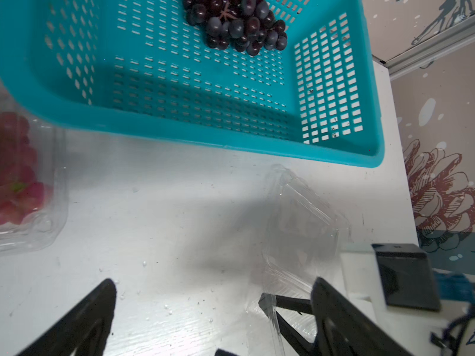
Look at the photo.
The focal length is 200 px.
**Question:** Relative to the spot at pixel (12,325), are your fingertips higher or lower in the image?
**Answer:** Higher.

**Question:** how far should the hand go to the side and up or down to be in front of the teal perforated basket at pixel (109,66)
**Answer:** Left: 10.9cm, up: 8.8cm.

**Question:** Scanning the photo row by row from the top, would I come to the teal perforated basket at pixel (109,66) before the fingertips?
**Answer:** Yes.

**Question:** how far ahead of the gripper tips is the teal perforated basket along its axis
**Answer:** 17.6cm.

